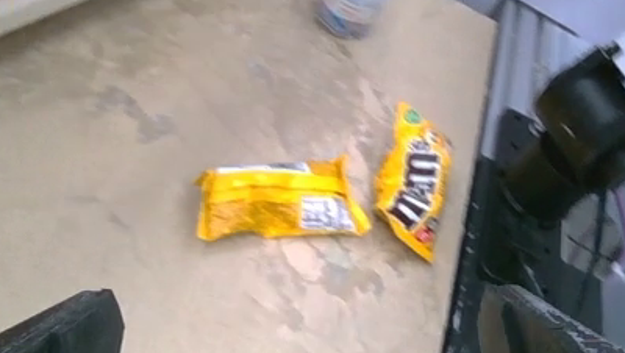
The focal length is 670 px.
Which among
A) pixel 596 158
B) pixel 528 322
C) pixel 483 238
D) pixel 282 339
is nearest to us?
pixel 528 322

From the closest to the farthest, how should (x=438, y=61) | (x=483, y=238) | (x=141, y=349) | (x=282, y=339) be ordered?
(x=141, y=349), (x=282, y=339), (x=483, y=238), (x=438, y=61)

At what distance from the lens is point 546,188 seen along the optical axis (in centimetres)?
52.2

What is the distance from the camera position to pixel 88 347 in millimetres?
129

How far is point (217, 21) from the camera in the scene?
57.5cm

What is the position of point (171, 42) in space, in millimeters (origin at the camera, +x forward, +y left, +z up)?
(539, 111, 106)

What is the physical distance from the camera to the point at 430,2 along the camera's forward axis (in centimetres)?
71.5

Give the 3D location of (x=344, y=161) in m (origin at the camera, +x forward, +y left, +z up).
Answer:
(0.498, -0.024, 0.011)

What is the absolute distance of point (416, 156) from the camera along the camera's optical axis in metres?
0.52

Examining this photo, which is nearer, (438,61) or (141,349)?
(141,349)

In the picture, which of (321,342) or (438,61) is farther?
(438,61)

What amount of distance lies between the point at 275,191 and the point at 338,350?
4.43 inches

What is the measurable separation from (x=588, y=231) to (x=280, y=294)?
11.55 inches

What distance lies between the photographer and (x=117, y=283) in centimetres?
40.5

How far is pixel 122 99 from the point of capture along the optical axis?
1.603ft

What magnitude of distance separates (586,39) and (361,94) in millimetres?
348

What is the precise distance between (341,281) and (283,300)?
46mm

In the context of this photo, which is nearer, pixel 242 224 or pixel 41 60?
pixel 242 224

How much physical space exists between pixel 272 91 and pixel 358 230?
0.14m

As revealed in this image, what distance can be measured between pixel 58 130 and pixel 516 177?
349 mm

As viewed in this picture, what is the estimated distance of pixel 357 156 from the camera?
0.54 metres

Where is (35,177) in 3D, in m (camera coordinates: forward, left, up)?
(0.427, 0.173, -0.001)

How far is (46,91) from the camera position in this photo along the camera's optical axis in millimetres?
468
